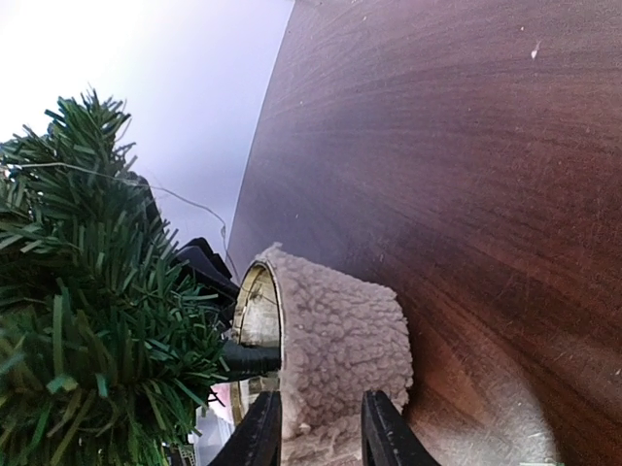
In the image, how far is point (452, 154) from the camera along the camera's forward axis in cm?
14.3

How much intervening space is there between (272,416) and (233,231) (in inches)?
22.95

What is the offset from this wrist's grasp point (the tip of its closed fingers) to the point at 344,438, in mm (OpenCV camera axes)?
(10, 27, 20)

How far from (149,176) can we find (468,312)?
2.228 ft

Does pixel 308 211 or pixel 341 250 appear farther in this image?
pixel 308 211

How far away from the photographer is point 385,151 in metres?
0.20

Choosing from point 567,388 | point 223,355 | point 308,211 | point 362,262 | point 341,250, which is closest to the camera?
point 567,388

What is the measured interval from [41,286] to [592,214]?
0.19 metres

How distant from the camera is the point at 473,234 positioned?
126mm

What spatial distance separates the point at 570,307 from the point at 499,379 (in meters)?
0.04

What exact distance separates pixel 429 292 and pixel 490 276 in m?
0.04

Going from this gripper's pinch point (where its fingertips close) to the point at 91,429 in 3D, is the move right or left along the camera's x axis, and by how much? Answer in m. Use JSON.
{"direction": "left", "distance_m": 0.075}

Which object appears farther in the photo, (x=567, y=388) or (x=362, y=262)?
(x=362, y=262)

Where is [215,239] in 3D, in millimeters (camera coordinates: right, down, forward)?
(-227, 19, 722)

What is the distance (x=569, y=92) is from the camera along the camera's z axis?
0.286 feet

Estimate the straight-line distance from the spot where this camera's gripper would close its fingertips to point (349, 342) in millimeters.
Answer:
37

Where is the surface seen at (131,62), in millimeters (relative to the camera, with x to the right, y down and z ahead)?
(-387, -354, 556)

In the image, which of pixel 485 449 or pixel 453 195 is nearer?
pixel 485 449

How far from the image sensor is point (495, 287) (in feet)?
0.36

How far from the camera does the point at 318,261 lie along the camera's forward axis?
10.22 inches

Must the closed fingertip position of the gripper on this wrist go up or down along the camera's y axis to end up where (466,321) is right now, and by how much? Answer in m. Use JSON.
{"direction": "up", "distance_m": 0.018}

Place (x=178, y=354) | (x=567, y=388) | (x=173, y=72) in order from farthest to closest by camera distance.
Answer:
(x=173, y=72) → (x=178, y=354) → (x=567, y=388)

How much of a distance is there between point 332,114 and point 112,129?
20.3cm

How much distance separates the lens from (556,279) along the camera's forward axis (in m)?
0.09

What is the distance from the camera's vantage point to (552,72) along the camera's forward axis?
0.09 meters

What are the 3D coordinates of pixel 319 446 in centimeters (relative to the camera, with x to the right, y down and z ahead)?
(0.1, 8.1, 10.6)

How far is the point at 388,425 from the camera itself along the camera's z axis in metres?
0.07
